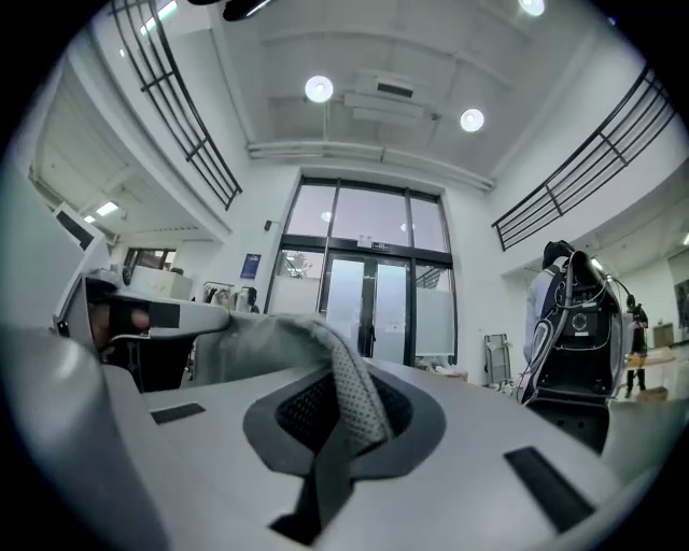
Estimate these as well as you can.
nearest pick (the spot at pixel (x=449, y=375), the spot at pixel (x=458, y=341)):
the spot at pixel (x=449, y=375)
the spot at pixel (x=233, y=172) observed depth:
8.9 ft
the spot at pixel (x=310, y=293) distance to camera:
9.4 ft
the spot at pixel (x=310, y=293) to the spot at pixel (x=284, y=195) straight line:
7.0 ft
